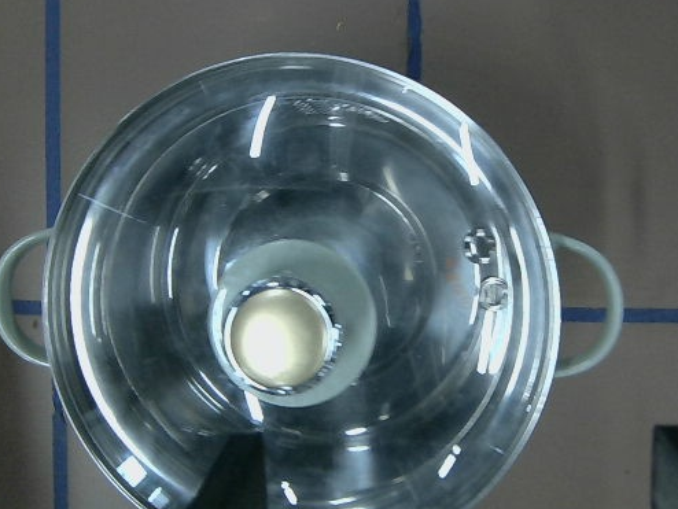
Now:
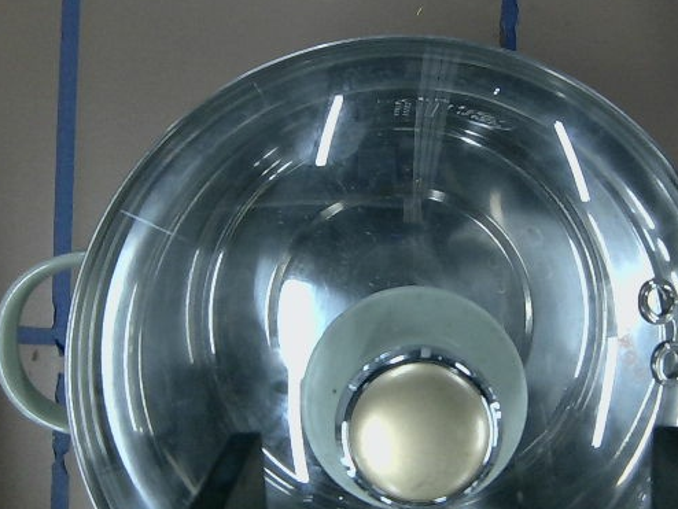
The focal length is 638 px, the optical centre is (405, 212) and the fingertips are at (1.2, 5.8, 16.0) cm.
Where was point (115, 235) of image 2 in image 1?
[77, 214]
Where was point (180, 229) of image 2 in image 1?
[132, 209]
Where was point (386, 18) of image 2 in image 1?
[312, 32]
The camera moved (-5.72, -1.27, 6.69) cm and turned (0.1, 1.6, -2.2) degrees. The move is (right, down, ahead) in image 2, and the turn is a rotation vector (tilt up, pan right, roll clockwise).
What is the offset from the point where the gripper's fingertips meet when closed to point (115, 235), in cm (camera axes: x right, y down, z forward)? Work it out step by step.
In image 1: (77, 214)
Lens distortion: small
Without the rotation = (77, 214) rotated by (-0.1, -1.6, 2.2) degrees = (54, 202)
Parallax in x = 54 - 115 = -61 px
Pixels from centre = 54 - 405 = -351 px
Depth = (focal length * move right - pixels from centre * move ahead) / parallax = (638 * (-5.72) - (-351) * 6.69) / (-61) = (-3649.36 - (-2348.19)) / (-61) = -1301.17 / (-61) = 21.3 cm
Right of the camera = (x - centre x) * depth / focal length = (115 - 405) * 21.3 / 638 = -9.7 cm
Down from the camera = (y - centre y) * depth / focal length = (235 - 212) * 21.3 / 638 = 0.8 cm
From the fingertips = (right, down, depth) - fingertips = (-9.7, 0.8, 21.3) - (1.2, 5.8, 16.0) = (-10.9, -5.0, 5.3) cm
Is that point where the fingertips would close? no
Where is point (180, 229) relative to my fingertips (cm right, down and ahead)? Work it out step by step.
In image 1: (132, 209)
Lens distortion: small
Without the rotation = (132, 209) rotated by (-0.1, -1.6, 2.2) degrees = (111, 199)
Parallax in x = 111 - 180 = -69 px
Pixels from centre = 111 - 405 = -294 px
Depth = (focal length * move right - pixels from centre * move ahead) / parallax = (638 * (-5.72) - (-294) * 6.69) / (-69) = (-3649.36 - (-1966.86)) / (-69) = -1682.5 / (-69) = 24.4 cm
Right of the camera = (x - centre x) * depth / focal length = (180 - 405) * 24.4 / 638 = -8.6 cm
Down from the camera = (y - centre y) * depth / focal length = (229 - 212) * 24.4 / 638 = 0.7 cm
From the fingertips = (right, down, depth) - fingertips = (-8.6, 0.7, 24.4) - (1.2, 5.8, 16.0) = (-9.8, -5.1, 8.4) cm
Is that point where the fingertips would close? no
